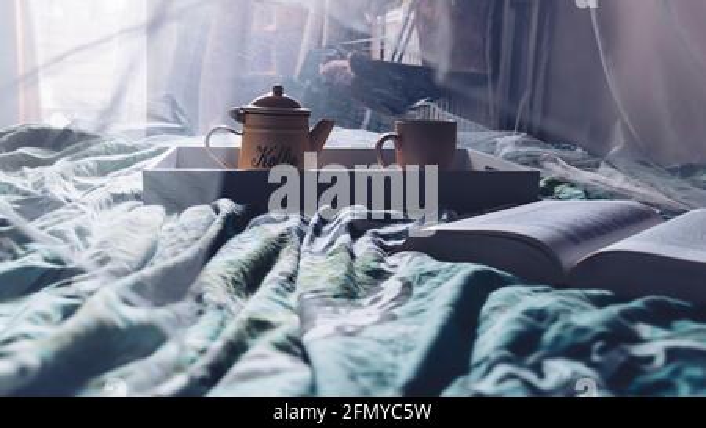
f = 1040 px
Q: how long the teapot lid is? In centimeters, please.
A: 8
Q: Which spans more at its longest, the wooden tray or the ceramic teapot?
A: wooden tray
Q: What's the biggest dimension of the ceramic mug? In centimeters, please.
A: 10
